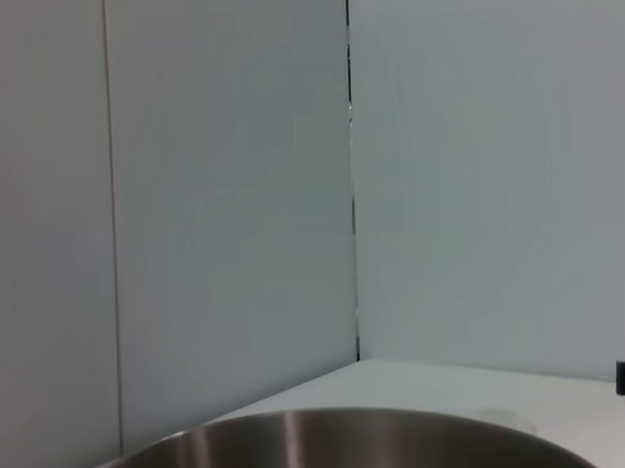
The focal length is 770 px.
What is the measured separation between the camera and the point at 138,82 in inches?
25.92

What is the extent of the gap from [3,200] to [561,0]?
604 mm

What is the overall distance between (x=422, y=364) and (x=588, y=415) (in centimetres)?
24.9

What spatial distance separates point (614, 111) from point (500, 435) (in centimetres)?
53.2

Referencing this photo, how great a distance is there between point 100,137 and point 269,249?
25.4 cm

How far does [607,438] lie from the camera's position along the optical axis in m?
0.659

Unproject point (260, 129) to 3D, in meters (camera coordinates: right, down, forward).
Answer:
(-0.054, -0.110, 0.808)

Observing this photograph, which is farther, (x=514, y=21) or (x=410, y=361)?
(x=410, y=361)

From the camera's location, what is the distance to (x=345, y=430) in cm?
42.1

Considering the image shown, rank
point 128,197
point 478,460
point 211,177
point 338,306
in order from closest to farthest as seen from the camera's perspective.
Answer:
point 478,460
point 128,197
point 211,177
point 338,306

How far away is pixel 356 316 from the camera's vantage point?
979mm

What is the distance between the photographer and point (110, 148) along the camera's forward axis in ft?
2.078

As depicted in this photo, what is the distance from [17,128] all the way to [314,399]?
405 mm

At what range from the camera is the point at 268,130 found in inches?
32.31

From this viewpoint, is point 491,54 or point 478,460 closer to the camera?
point 478,460

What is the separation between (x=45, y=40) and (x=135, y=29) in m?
0.098

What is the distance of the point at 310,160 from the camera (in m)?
0.888

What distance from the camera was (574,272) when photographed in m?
0.848

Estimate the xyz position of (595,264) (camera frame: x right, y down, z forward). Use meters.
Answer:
(0.297, 0.032, 0.837)

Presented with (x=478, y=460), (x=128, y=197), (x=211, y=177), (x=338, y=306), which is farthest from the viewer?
(x=338, y=306)

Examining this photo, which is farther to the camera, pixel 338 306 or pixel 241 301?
pixel 338 306

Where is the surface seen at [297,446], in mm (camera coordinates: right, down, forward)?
(-8, 113, 417)

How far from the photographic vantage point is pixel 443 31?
90.1 centimetres
